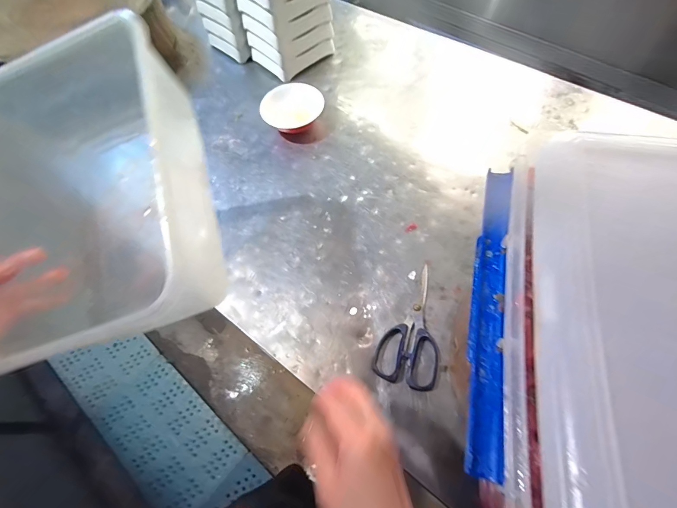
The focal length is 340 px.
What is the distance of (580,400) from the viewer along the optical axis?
8.15 inches

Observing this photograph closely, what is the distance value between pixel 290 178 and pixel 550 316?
18.98 inches

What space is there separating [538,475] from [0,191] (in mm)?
546

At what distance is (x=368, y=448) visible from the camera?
0.256m

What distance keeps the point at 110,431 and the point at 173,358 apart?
0.936ft

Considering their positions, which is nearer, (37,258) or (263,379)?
(37,258)

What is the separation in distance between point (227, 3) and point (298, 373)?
2.375 ft

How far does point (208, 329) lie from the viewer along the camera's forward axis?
124.9cm

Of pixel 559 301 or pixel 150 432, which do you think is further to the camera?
pixel 150 432

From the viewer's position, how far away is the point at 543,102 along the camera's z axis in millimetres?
679

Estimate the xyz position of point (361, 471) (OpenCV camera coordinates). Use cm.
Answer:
(1.7, 16.1, 24.9)

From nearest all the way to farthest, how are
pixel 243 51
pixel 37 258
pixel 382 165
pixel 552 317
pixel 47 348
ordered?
pixel 552 317, pixel 47 348, pixel 37 258, pixel 382 165, pixel 243 51

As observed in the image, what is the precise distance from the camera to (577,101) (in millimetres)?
671

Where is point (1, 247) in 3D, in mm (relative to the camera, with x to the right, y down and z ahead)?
(-350, -7, 349)

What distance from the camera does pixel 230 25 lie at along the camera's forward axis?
72.2 cm

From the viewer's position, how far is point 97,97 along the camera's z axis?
1.348ft

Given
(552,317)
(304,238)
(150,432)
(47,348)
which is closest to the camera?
(552,317)

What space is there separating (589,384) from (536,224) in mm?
134

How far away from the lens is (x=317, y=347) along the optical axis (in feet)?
1.557

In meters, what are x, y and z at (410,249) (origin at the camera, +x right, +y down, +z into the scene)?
(0.115, -0.007, 0.540)

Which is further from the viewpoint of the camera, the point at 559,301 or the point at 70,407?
the point at 70,407

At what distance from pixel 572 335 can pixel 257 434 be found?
115.9cm

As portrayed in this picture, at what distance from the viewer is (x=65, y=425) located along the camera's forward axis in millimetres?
1123
